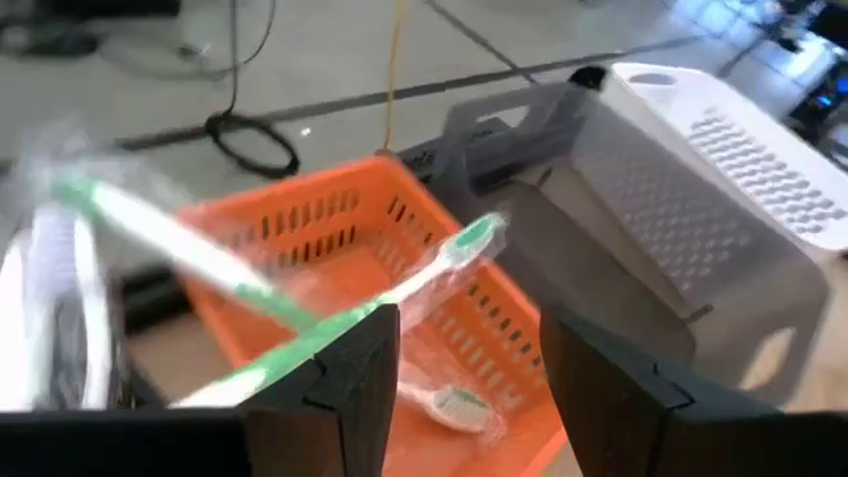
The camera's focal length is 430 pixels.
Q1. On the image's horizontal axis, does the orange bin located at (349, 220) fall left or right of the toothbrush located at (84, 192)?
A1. Right.

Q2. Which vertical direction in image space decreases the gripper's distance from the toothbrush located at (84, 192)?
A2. Up.

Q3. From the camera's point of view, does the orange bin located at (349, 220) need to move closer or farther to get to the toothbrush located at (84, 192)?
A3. Closer.

